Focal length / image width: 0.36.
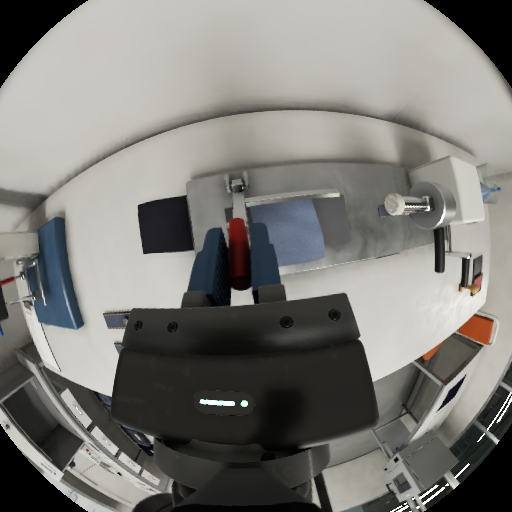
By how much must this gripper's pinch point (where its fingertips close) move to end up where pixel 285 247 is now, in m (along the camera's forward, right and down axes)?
(0.152, 0.057, -0.006)

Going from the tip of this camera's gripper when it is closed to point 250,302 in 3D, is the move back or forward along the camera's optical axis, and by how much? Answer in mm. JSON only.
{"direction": "forward", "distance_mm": 192}

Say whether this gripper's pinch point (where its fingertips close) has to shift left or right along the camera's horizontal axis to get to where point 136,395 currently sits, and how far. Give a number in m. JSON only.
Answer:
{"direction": "left", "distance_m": 0.031}

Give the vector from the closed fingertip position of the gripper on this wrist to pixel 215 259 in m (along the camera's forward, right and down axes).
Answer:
(-0.034, -0.010, 0.009)

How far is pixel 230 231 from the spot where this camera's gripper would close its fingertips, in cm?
1.4

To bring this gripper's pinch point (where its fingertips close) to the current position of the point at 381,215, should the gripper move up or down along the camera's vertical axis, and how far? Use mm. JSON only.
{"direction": "up", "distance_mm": 45}

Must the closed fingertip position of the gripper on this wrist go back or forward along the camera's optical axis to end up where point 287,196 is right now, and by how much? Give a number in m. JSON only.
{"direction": "forward", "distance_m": 0.094}

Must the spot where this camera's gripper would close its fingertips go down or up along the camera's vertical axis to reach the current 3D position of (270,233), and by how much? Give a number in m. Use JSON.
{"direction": "up", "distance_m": 0.027}

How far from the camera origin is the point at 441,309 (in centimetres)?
33.9

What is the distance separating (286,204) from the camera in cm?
27.6

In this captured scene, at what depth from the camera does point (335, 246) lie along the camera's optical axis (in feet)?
0.94

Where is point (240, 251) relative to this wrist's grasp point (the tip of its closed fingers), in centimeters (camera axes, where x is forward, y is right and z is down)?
(-1.4, 0.1, 0.4)

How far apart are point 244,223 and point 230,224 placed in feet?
0.04

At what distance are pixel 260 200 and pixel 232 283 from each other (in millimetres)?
149

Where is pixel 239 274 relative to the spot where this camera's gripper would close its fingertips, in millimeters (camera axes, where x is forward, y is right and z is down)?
(-27, 2, 18)

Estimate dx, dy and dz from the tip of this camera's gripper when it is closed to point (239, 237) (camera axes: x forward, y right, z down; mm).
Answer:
(-5, 0, -6)

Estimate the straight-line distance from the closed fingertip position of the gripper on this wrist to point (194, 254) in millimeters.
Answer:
207

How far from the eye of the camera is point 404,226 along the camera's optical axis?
0.28m

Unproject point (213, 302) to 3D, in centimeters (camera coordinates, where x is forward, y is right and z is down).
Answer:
(8.6, -2.1, 2.3)
